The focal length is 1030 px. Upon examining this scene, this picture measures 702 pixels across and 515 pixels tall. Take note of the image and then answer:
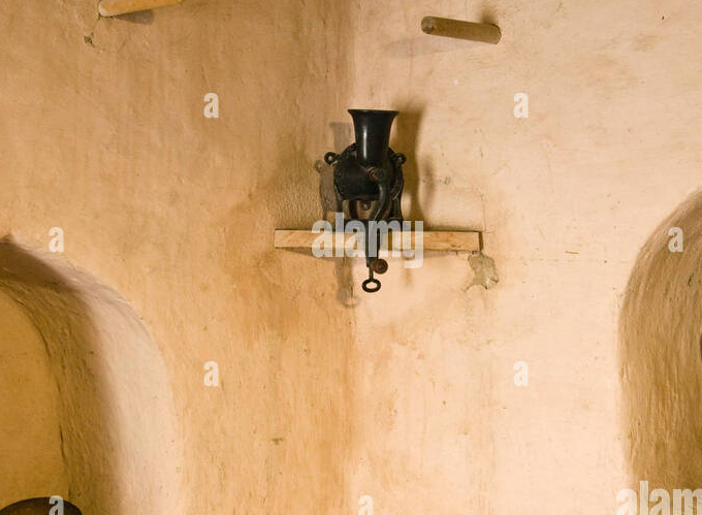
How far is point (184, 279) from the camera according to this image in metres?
2.30

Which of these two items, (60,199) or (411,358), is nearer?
(60,199)

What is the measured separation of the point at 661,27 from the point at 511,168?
0.45 metres

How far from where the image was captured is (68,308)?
7.88 ft

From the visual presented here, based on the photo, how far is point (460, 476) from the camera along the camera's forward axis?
247cm

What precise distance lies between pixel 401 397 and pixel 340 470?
24cm

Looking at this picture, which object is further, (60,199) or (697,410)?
(697,410)

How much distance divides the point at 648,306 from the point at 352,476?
850 mm

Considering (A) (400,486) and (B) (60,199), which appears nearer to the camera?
(B) (60,199)

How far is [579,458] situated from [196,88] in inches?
47.6

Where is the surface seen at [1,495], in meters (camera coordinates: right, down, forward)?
(-0.87, 0.59, 2.56)

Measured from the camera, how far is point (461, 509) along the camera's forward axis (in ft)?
8.10

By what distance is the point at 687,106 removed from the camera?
7.29 feet

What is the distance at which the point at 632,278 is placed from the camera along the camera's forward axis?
2.29m

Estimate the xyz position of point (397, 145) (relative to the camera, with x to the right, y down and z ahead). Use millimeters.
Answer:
(117, -278, 2561)

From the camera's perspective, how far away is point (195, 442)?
2.33 m

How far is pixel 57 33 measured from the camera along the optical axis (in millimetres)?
2117

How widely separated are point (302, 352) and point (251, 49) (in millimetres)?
735

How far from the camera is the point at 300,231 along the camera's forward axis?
2.36 metres

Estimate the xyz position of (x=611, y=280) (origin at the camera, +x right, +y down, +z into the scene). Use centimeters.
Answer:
(58, 5, 229)

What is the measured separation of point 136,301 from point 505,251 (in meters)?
0.86
